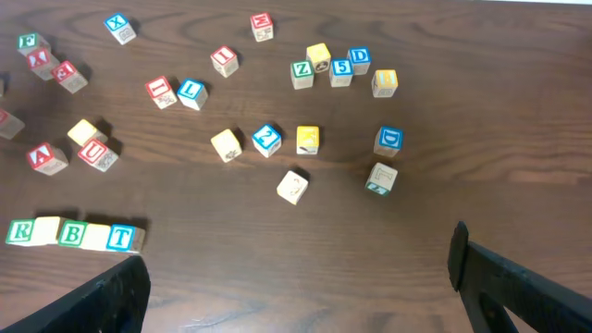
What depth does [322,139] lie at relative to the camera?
449mm

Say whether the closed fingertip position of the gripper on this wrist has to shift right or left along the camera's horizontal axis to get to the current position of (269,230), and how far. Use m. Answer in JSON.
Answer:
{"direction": "left", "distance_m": 0.031}

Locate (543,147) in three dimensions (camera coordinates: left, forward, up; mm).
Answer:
(-378, 449, 27)

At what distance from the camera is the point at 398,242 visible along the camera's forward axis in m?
0.40

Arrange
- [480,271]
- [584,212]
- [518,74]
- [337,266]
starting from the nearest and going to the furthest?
[480,271]
[337,266]
[584,212]
[518,74]

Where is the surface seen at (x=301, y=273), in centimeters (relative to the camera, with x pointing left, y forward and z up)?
(-1.0, 38.4, -13.9)

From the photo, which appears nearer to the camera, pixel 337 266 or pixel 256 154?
pixel 337 266

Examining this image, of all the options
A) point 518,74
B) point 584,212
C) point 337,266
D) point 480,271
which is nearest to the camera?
point 480,271

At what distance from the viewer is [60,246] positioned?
1.286 feet

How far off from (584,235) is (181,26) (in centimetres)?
68.8

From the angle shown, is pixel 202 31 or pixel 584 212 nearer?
pixel 584 212

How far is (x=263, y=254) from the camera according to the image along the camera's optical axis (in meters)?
0.39

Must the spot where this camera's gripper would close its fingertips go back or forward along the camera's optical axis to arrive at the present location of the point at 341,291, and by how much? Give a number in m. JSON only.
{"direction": "forward", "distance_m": 0.282}

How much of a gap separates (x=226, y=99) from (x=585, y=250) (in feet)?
1.79

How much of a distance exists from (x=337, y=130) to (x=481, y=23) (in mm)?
346

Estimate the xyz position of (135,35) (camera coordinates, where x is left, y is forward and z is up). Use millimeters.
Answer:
(269, 508, 221)

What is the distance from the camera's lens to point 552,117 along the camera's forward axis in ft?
1.53

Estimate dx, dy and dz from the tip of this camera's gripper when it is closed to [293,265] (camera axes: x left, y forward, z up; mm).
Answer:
(-1, 292, -94)

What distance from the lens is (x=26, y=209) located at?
0.41 meters

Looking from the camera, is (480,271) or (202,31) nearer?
(480,271)

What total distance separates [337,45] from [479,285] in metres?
0.49

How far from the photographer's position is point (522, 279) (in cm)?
7.0

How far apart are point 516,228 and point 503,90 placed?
226 mm

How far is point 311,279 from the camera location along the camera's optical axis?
382 mm

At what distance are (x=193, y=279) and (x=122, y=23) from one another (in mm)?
416

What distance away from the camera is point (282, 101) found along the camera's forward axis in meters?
0.47

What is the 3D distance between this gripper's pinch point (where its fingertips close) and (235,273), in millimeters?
315
